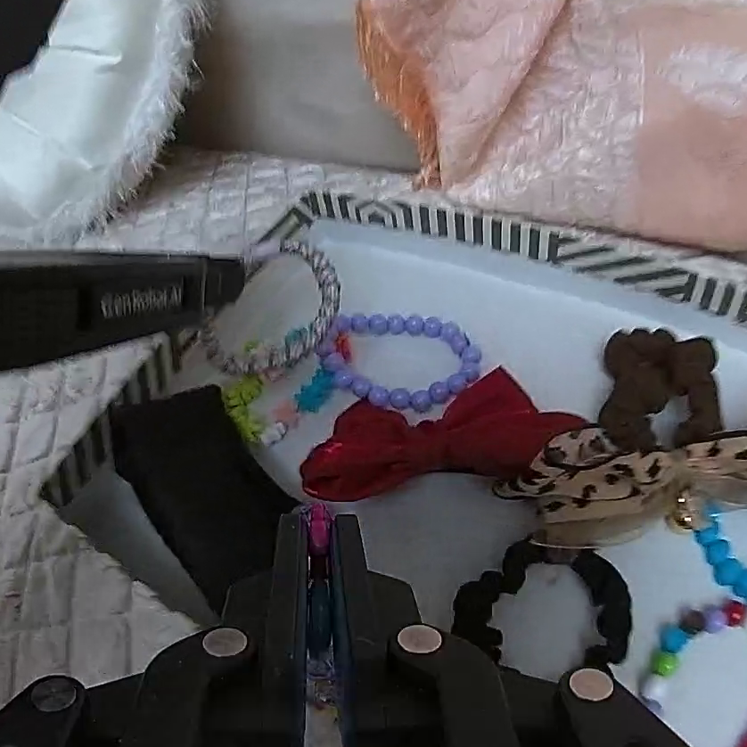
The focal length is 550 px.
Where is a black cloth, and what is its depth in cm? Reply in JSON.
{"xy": [202, 474], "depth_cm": 21.3}
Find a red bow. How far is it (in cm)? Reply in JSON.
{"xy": [425, 447], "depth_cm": 20.6}
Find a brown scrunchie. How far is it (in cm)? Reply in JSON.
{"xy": [657, 376], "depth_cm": 19.7}
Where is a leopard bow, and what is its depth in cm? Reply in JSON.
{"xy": [657, 474], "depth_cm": 16.8}
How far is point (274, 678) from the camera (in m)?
0.075
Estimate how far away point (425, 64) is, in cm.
30.0
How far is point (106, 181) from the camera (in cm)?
39.2
